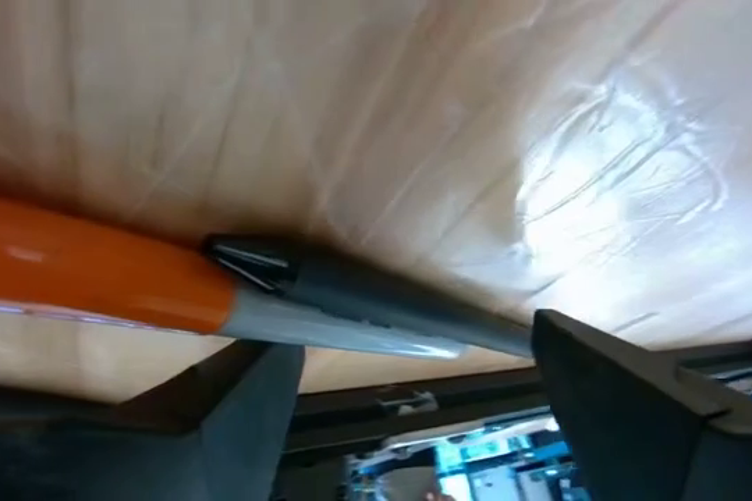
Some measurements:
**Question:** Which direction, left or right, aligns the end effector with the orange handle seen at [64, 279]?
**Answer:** left

